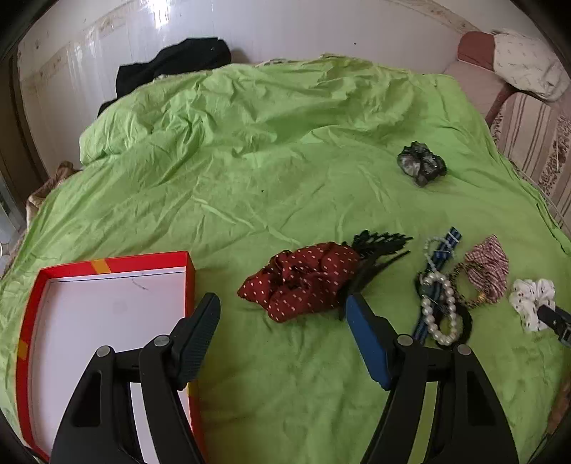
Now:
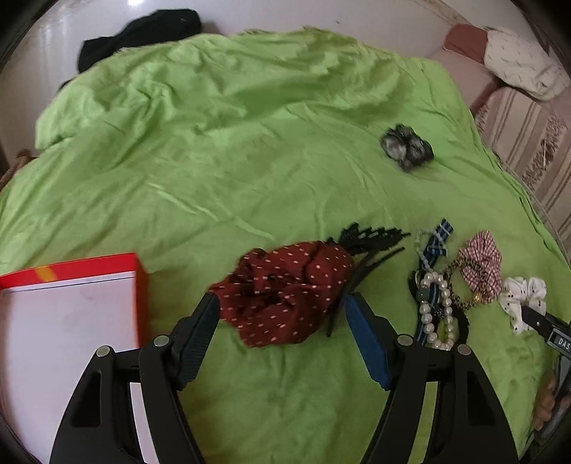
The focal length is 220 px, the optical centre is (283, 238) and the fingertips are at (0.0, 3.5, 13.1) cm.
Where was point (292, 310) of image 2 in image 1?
[308, 291]
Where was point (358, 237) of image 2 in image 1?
[367, 242]
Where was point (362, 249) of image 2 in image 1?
[370, 251]
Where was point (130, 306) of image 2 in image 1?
[182, 295]
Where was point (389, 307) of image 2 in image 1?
[394, 302]
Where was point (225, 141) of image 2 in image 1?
[259, 163]
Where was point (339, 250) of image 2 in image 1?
[347, 249]
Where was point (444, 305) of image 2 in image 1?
[447, 302]
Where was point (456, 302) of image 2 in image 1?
[460, 301]
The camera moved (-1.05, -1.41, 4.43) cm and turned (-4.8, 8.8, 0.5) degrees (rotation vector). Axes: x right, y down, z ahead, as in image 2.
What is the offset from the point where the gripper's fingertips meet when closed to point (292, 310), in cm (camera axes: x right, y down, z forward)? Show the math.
Same point in image 1: (308, 291)
Lens distortion: small
Without the rotation = (308, 291) rotated by (4.8, -8.8, -0.5) degrees = (274, 271)
Parallax in y = 271 − 310 = -39 px
Pixels from centre = 271 − 238 = 33 px
Depth = (focal length × move down − pixels from centre × move ahead) / parallax = (220 × (-1.41) − 33 × 4.43) / (-39) = (-310.2 − 146.19) / (-39) = -456.39 / (-39) = 11.7 cm
Right of the camera = (x − centre x) × depth / focal length = (292 − 283) × 11.7 / 220 = 0.5 cm
Down from the camera = (y − centre y) × depth / focal length = (310 − 238) × 11.7 / 220 = 3.8 cm
Offset = (right, down, depth) − fingertips = (0.5, 3.8, 11.7) − (0.0, 3.5, 13.1) = (0.5, 0.3, -1.4) cm
If I closed now, would that point be between the fingertips? yes
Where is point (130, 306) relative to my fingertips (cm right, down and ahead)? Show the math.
Same point in image 1: (182, 295)
Lens distortion: too large to triangulate
Estimated depth ≈ 13.8 cm
Right of the camera ≈ -12.3 cm
Down from the camera ≈ 5.4 cm
Offset = (right, down, depth) − fingertips = (-12.3, 5.4, 13.8) − (0.0, 3.5, 13.1) = (-12.3, 1.9, 0.7) cm
If I closed now, would that point be between the fingertips? no
